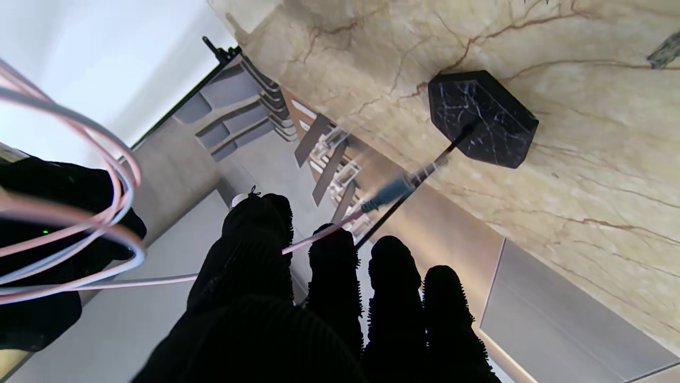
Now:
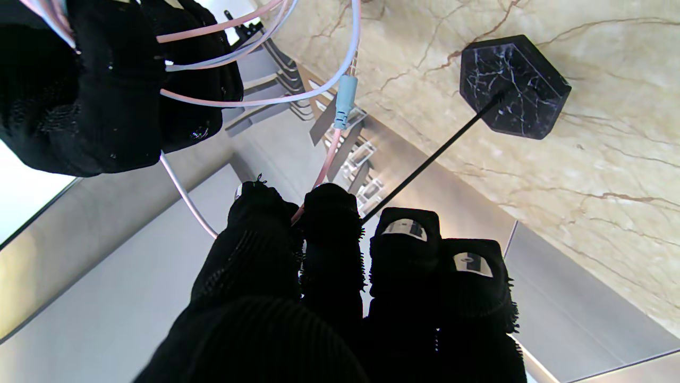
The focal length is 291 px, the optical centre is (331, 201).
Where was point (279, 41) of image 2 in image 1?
[259, 64]
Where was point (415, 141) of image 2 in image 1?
[398, 160]
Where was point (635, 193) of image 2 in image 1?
[614, 220]
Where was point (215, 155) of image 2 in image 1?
[202, 181]
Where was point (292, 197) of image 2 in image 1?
hidden
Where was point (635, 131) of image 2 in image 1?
[607, 164]
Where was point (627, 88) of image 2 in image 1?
[593, 124]
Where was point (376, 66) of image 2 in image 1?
[351, 91]
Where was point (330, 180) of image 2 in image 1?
[317, 202]
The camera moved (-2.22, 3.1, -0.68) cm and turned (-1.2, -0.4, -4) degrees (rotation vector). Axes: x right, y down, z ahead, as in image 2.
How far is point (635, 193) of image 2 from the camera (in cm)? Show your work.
Match in image 1: (614, 220)
Lens distortion: small
With the camera's turn undone = (614, 220) rotated by (1.2, 0.4, 4) degrees = (616, 234)
Parallax in y = 234 - 193 = 41 px
Pixels from centre = 234 - 201 = 33 px
Depth = (focal length * move down - pixels from centre * move ahead) / parallax = (291 * 3.1 - 33 * (-0.68)) / 41 = (902.1 - (-22.44)) / 41 = 924.54 / 41 = 22.5 cm
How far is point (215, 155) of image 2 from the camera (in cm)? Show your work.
Match in image 1: (202, 181)
Lens distortion: small
With the camera's turn undone = (202, 181) rotated by (1.2, 0.4, 4) degrees = (206, 166)
Parallax in y = 166 - 155 = 11 px
Pixels from centre = 166 - 201 = -35 px
Depth = (focal length * move down - pixels from centre * move ahead) / parallax = (291 * 3.1 - (-35) * (-0.68)) / 11 = (902.1 - 23.8) / 11 = 878.3 / 11 = 79.8 cm
